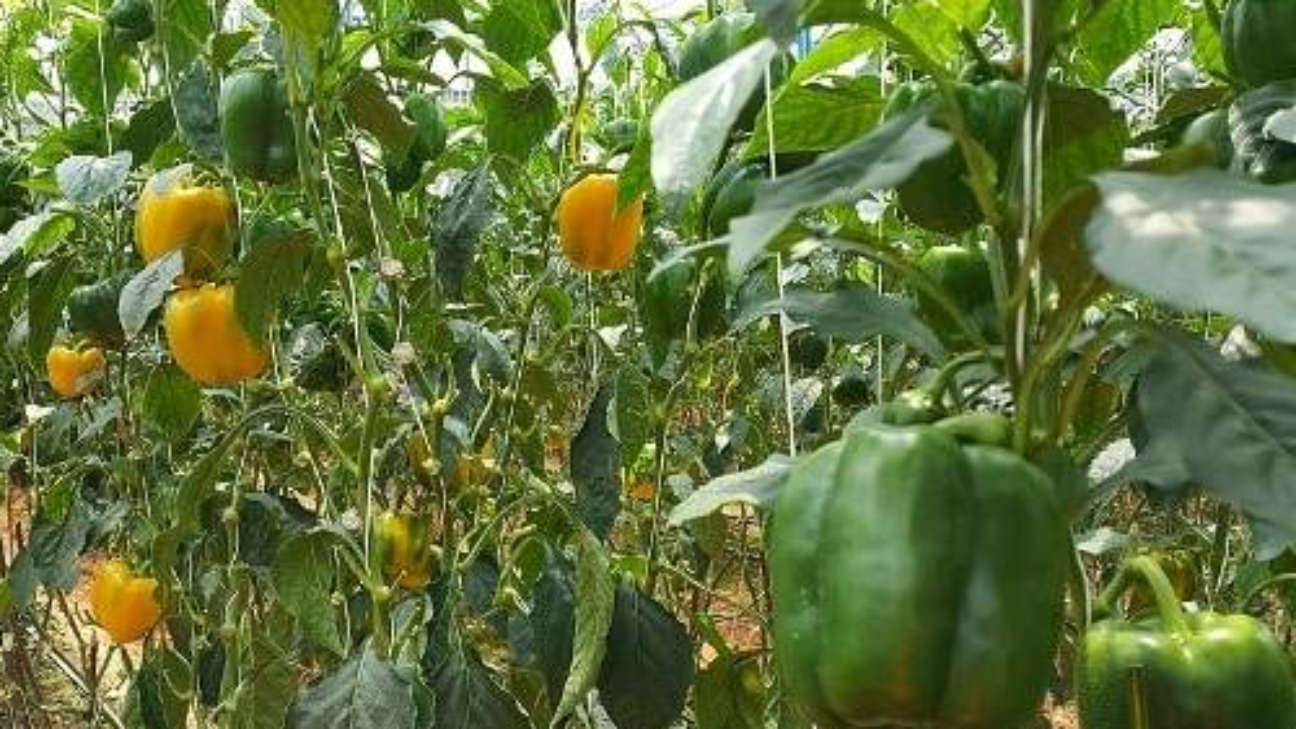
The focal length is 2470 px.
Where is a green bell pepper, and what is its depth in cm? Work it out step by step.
Position in the image: (949, 169)
Edge pixels: (924, 227), (986, 84)
Size in the image = √((986 − 924)² + (227 − 84)²) = 156 px
Real size ≈ 8.9 cm
Distance = focal length × real size / size in the image = 2470 × 8.9 / 156 = 140.9 cm
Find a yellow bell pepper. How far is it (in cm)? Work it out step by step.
Position in the image: (185, 221)
Edge pixels: (143, 190), (226, 255)
Size in the image = √((226 − 143)² + (255 − 190)²) = 105 px
Real size ≈ 9.2 cm
Distance = focal length × real size / size in the image = 2470 × 9.2 / 105 = 216.4 cm
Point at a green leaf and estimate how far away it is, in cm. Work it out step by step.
Position in the image: (835, 182)
Edge pixels: (729, 239), (934, 128)
Size in the image = √((934 − 729)² + (239 − 128)²) = 233 px
Real size ≈ 11.7 cm
Distance = focal length × real size / size in the image = 2470 × 11.7 / 233 = 124.0 cm
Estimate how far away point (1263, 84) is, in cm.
153.6
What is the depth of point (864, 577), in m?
1.272
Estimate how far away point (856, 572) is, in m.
1.275
